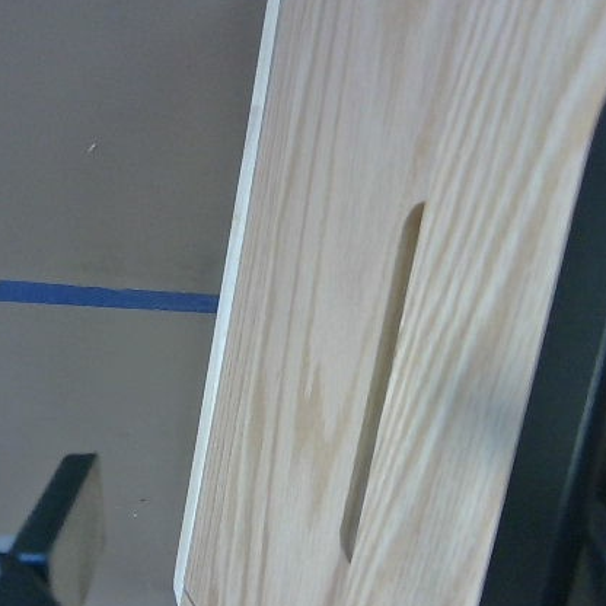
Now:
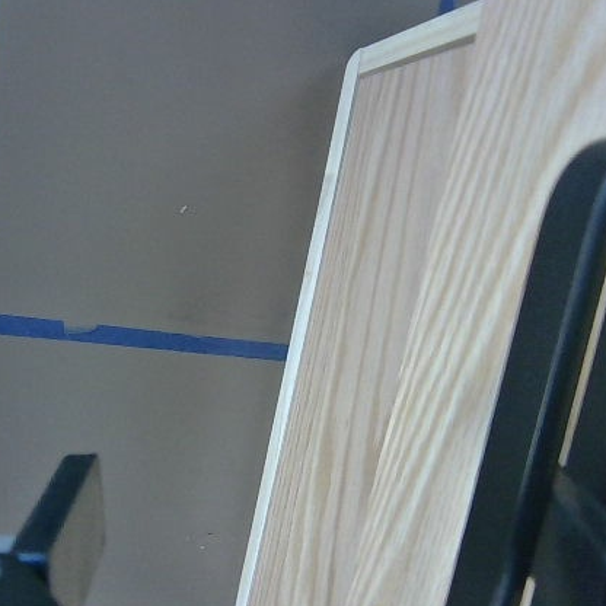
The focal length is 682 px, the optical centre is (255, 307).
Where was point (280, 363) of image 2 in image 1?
[210, 316]
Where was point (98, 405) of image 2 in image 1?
[7, 369]
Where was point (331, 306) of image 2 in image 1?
[259, 250]
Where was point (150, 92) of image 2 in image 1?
[45, 13]
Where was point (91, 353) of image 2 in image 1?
out of view
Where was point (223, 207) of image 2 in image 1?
[137, 145]
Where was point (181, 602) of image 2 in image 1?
[114, 574]
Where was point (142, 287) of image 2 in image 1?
[48, 237]
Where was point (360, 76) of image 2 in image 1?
out of view
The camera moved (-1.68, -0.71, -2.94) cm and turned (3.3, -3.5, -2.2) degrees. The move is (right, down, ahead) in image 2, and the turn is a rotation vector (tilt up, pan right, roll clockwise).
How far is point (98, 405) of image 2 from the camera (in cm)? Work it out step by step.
In image 1: (7, 369)
Lens distortion: small
Without the rotation = (7, 369) rotated by (-3.3, 3.5, 2.2) degrees = (49, 399)
Shift in x = 49 - 98 = -49 px
Pixels from centre = 49 - 255 = -206 px
Depth = (focal length * move right - pixels from centre * move ahead) / shift = (682 * (-1.68) - (-206) * (-2.94)) / (-49) = (-1145.76 - 605.64) / (-49) = -1751.4 / (-49) = 35.7 cm
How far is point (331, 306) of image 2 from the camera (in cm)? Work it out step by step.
In image 1: (259, 250)
Lens distortion: small
Without the rotation = (259, 250) rotated by (-3.3, 3.5, 2.2) degrees = (302, 290)
Shift in x = 302 - 331 = -29 px
Pixels from centre = 302 - 255 = 47 px
Depth = (focal length * move right - pixels from centre * move ahead) / shift = (682 * (-1.68) - 47 * (-2.94)) / (-29) = (-1145.76 - (-138.18)) / (-29) = -1007.58 / (-29) = 34.7 cm
